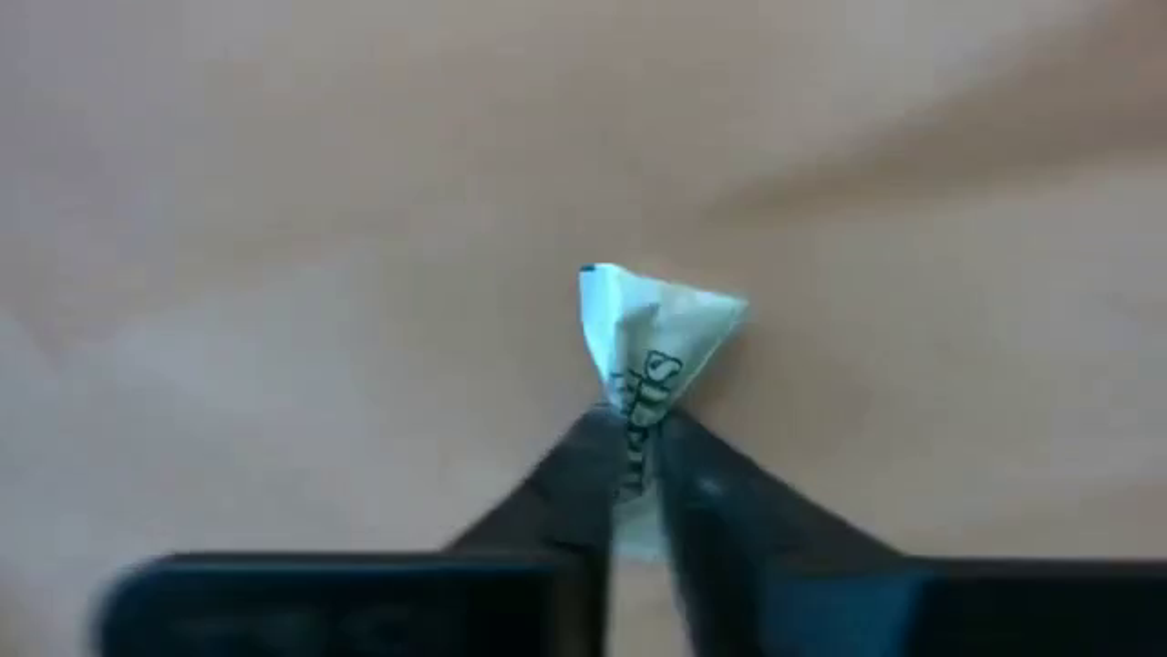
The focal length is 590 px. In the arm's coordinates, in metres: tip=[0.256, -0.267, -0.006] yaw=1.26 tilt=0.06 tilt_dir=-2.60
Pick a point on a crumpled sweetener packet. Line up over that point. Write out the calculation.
Crumpled sweetener packet: at (655, 345)
Where the gripper would land: (642, 436)
Gap right in the picture ~ 0.001 m
Gap up in the picture ~ 0.023 m
Picture right, in the arm's axes = (cos(yaw), sin(yaw)) = (cos(1.26), sin(1.26)) = (0.306, 0.952)
Picture up, in the arm's axes = (-sin(yaw), cos(yaw)) = (-0.952, 0.306)
Move = gap right * picture right + gap up * picture up = 0.001 * (0.306, 0.952) + 0.023 * (-0.952, 0.306) = (-0.022, 0.008) m
Target = tip + move = (0.256, -0.267) + (-0.022, 0.008) = (0.234, -0.259) m
Distance to move = sqrt((-0.022)**2 + 0.008**2) = 0.023 m
Lined up before the move (within 0.02 m)? 0.023 >= 0.02, so no
